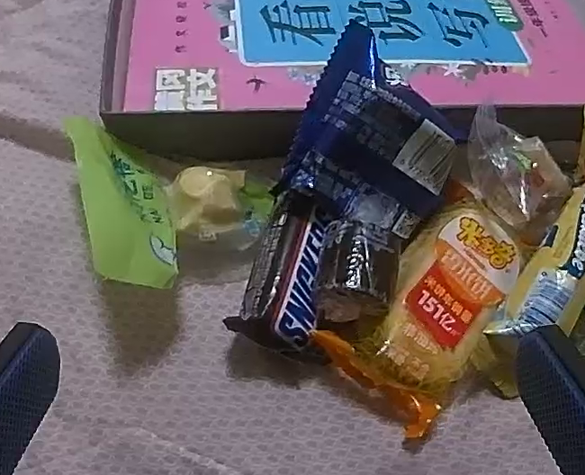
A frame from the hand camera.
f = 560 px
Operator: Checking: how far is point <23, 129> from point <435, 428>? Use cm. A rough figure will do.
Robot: around 21 centimetres
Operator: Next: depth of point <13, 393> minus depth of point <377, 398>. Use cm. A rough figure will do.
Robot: around -10 centimetres
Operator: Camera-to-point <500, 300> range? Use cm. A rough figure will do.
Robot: around 20 centimetres
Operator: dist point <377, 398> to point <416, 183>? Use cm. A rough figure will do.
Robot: around 8 centimetres
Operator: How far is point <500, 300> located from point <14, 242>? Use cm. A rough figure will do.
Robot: around 19 centimetres
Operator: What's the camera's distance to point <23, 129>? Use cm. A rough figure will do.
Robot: around 22 centimetres
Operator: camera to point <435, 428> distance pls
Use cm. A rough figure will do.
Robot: around 19 centimetres
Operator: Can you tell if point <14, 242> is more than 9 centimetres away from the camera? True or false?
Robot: true
